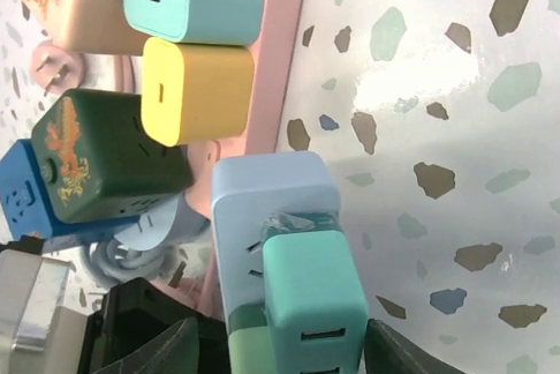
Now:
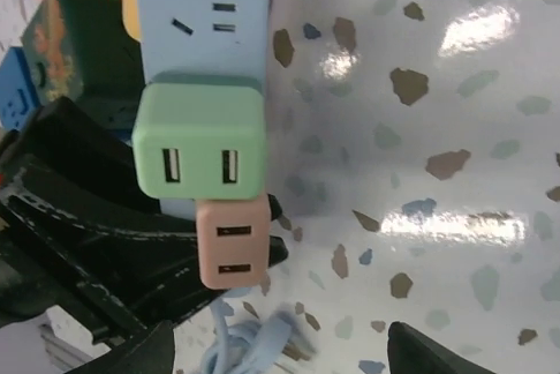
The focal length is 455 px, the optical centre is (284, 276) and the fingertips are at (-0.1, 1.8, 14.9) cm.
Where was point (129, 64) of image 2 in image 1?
[144, 159]
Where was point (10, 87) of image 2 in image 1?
[16, 178]
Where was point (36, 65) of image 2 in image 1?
[46, 161]
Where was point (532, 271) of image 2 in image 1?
out of view
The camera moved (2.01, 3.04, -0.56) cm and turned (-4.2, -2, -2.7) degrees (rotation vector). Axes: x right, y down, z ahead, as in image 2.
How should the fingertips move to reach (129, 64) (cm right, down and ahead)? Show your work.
In image 1: (144, 159)
Lens distortion: small
With the camera's turn undone = (144, 159) rotated by (4.2, 2, 2.7) degrees = (165, 118)
Parallax in y = 118 − 64 = 54 px
Pixels from centre = 118 − 276 = -158 px
Depth = (focal length × move down − pixels from centre × move ahead) / parallax = (455 × 3.04 − (-158) × (-0.56)) / 54 = (1383.2 − 88.48) / 54 = 1294.72 / 54 = 24.0 cm
Right of the camera = (x − centre x) × depth / focal length = (129 − 284) × 24.0 / 455 = -8.2 cm
Down from the camera = (y − centre y) × depth / focal length = (64 − 276) × 24.0 / 455 = -11.2 cm
Offset = (right, down, depth) − fingertips = (-8.2, -11.2, 24.0) − (-0.1, 1.8, 14.9) = (-8.1, -13.0, 9.1) cm
If I closed now, would that point be between the fingertips? no
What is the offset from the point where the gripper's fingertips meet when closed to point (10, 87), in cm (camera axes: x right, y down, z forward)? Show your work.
In image 1: (16, 178)
Lens distortion: small
With the camera's turn undone = (16, 178) rotated by (4.2, 2, 2.7) degrees = (38, 133)
Parallax in y = 133 − 87 = 46 px
Pixels from centre = 133 − 276 = -143 px
Depth = (focal length × move down − pixels from centre × move ahead) / parallax = (455 × 3.04 − (-143) × (-0.56)) / 46 = (1383.2 − 80.08) / 46 = 1303.12 / 46 = 28.3 cm
Right of the camera ≈ -17.3 cm
Down from the camera ≈ -11.9 cm
Offset = (right, down, depth) − fingertips = (-17.3, -11.9, 28.3) − (-0.1, 1.8, 14.9) = (-17.2, -13.7, 13.4) cm
If I closed now, would that point be between the fingertips? no
